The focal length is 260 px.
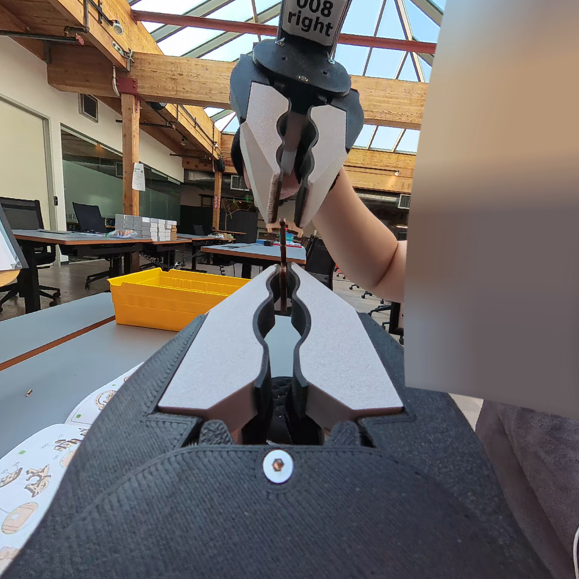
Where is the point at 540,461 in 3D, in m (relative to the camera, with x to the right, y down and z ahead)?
(0.213, 0.147, 0.221)

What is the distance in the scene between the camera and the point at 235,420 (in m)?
0.070

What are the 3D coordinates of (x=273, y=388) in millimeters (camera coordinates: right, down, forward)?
(-24, 149, 380)

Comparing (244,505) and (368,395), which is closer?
(244,505)

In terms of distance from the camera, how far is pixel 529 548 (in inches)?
1.75

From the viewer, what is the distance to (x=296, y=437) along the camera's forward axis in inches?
11.83

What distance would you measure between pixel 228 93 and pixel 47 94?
9.375 ft

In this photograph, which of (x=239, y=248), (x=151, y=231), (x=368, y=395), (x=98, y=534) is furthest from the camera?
(x=151, y=231)

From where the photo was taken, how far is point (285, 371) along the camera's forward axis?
46.9 centimetres

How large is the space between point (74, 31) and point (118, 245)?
2916mm

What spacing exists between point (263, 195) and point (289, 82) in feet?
0.316

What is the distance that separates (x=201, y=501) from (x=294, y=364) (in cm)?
3.9

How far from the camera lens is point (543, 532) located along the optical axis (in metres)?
0.203

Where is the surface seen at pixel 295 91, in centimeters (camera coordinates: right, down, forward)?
(0.4, -13.5, 17.6)

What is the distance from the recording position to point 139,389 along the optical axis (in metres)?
0.068

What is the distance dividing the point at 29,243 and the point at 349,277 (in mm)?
2574

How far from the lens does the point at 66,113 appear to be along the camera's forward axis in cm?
431.2

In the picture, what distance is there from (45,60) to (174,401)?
20.914 feet

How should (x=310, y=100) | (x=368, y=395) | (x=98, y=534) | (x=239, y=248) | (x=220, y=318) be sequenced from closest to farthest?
(x=98, y=534) < (x=368, y=395) < (x=220, y=318) < (x=310, y=100) < (x=239, y=248)

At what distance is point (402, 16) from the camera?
475.2 cm

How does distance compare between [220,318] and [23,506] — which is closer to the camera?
[220,318]

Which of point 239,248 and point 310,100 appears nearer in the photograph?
point 310,100

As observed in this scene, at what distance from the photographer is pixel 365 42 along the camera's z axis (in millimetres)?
3664
